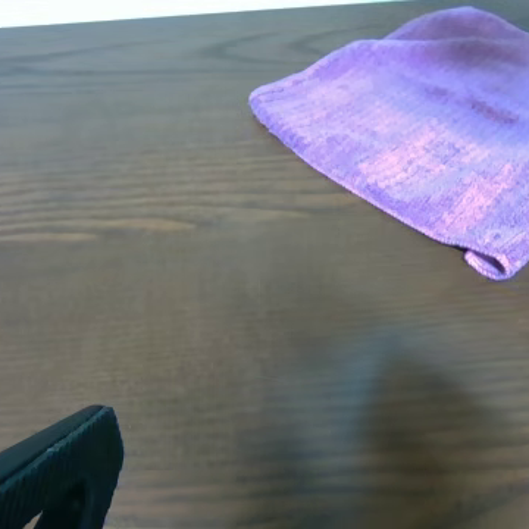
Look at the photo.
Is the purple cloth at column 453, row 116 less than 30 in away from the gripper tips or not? yep
